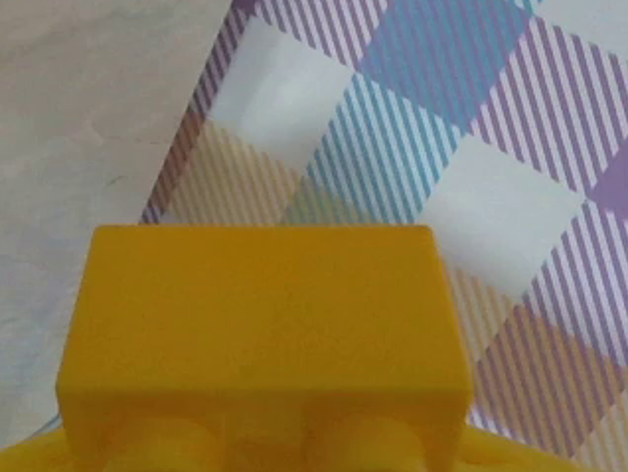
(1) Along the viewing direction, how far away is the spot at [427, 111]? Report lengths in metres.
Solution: Around 0.534 m
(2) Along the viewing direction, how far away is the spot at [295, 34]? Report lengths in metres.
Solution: Around 0.548 m
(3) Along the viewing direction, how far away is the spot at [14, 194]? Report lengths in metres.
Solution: Around 0.374 m
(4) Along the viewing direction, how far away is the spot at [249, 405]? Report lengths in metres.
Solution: Around 0.062 m
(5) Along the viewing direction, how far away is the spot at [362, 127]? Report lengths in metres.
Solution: Around 0.552 m
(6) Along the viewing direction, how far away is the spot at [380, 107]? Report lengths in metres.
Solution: Around 0.544 m
